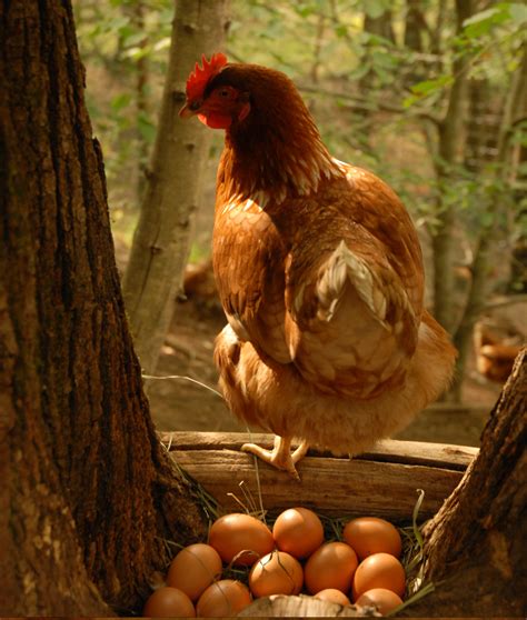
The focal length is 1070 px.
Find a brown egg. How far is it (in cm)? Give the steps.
Position in the image: (240, 539)
Edges: (209, 532), (274, 547)
Apparent size = sqrt((274 - 209)^2 + (547 - 532)^2) = 67 px
Real size: about 5.8 cm
Depth = focal length * real size / apparent size = 1070 * 5.8 / 67 = 92.6 cm
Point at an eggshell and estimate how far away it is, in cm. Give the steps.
Position in the image: (194, 569)
Edges: (177, 587), (214, 548)
Apparent size = sqrt((214 - 177)^2 + (587 - 548)^2) = 54 px
Real size: about 4.6 cm
Depth = focal length * real size / apparent size = 1070 * 4.6 / 54 = 91.1 cm
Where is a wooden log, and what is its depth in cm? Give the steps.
Position in the image: (325, 477)
Edges: (176, 461), (458, 481)
Apparent size = sqrt((458 - 176)^2 + (481 - 461)^2) = 283 px
Real size: about 26.8 cm
Depth = focal length * real size / apparent size = 1070 * 26.8 / 283 = 101.3 cm
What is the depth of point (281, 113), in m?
1.009
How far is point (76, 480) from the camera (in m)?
0.820
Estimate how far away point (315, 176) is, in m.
1.008
